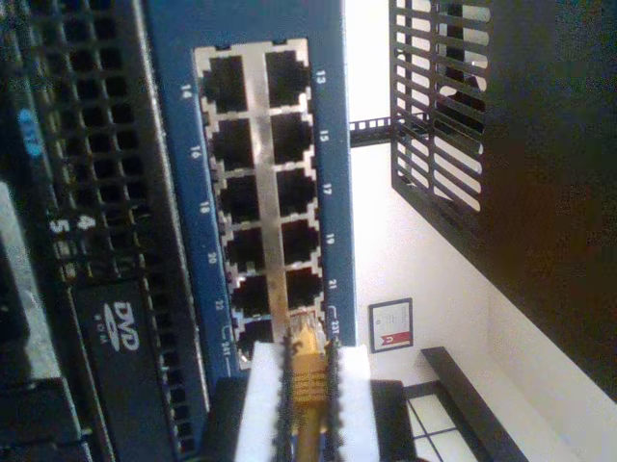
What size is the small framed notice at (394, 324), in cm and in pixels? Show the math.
Actual size ≈ 30.6 cm
Opposite edges: (369, 326), (411, 324)
Size in pixels = √((411 - 369)² + (326 - 324)²) = 42 px
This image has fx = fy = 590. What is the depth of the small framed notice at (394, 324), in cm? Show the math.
Depth = focal length · actual size / size in pixels = 590 · 30.6 / 42 = 429.9 cm
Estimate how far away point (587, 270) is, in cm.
30.2
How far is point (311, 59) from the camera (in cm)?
13.3
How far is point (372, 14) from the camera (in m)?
2.520
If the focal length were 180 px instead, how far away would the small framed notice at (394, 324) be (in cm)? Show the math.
Depth = focal length · actual size / size in pixels = 180 · 30.6 / 42 = 131.1 cm
